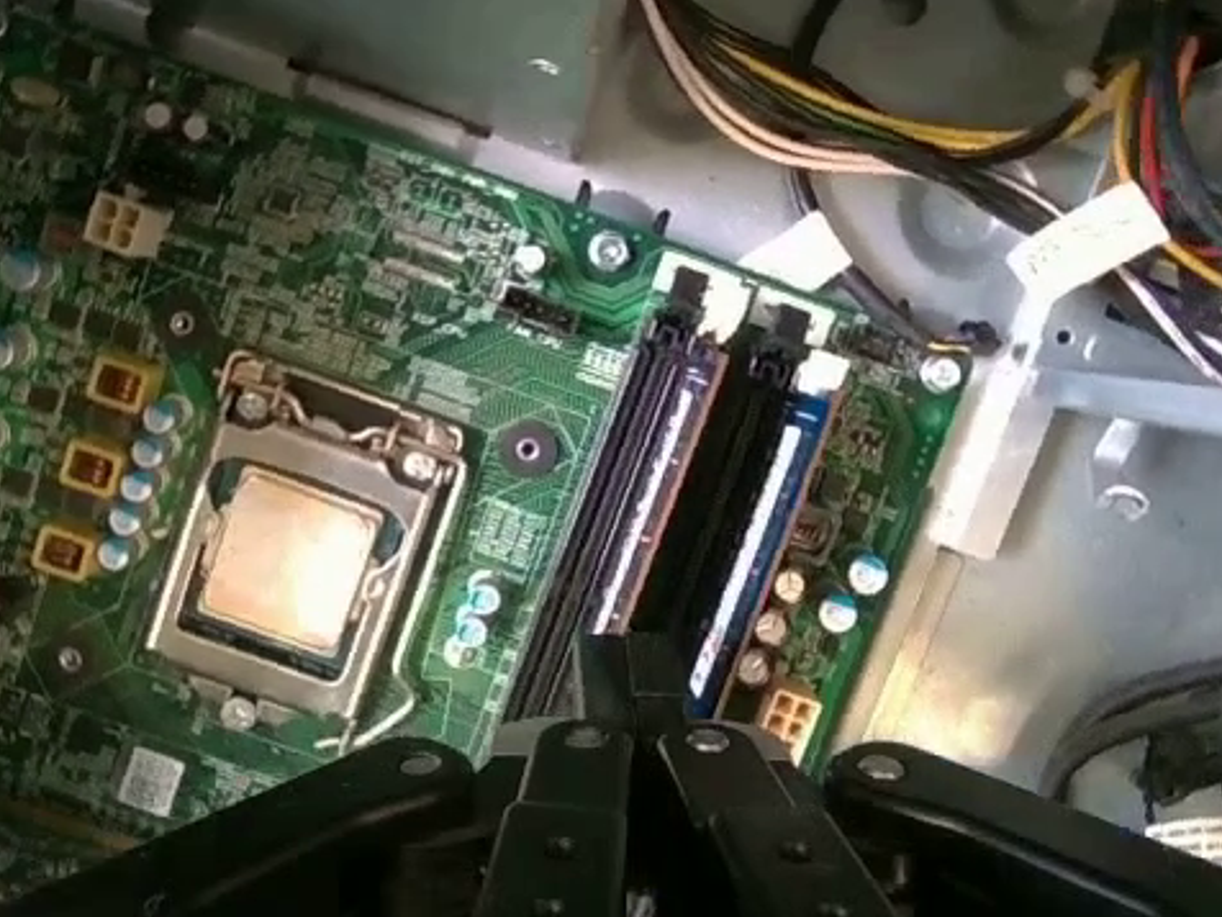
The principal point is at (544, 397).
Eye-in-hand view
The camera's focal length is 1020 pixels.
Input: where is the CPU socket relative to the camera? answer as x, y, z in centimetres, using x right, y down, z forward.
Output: (-4.4, 1.9, 20.5)
